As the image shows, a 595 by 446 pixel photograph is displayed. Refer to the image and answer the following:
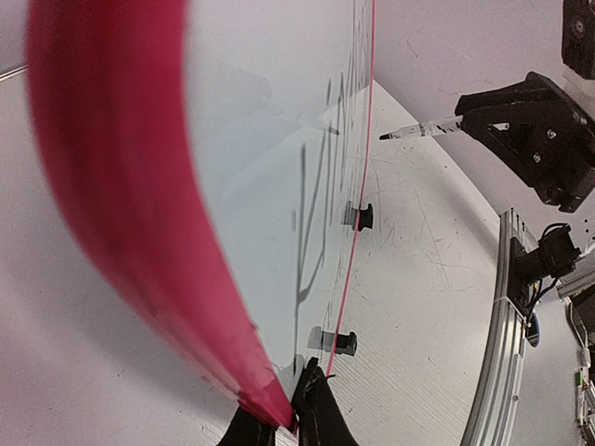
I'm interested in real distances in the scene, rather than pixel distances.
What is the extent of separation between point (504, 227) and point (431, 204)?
0.299 m

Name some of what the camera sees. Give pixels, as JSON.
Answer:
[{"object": "marker", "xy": [418, 130]}]

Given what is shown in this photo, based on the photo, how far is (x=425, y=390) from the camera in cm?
30.5

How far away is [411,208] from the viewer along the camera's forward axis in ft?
1.509

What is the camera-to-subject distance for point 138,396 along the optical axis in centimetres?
18.6

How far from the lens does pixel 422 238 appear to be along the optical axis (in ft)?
1.437

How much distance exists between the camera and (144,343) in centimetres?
21.1

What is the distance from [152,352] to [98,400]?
0.190 ft

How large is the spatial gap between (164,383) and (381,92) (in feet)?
2.145

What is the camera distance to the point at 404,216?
442 mm

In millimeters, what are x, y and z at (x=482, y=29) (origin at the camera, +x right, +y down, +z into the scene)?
(405, -394, 497)

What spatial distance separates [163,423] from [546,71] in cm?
82.2

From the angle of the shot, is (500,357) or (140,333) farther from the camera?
(500,357)

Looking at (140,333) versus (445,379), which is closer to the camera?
(140,333)

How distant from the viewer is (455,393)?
0.323m

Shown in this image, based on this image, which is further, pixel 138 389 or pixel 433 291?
pixel 433 291

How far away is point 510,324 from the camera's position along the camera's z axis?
0.435 meters

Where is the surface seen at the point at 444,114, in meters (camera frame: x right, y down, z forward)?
(0.359, -0.237, 0.648)
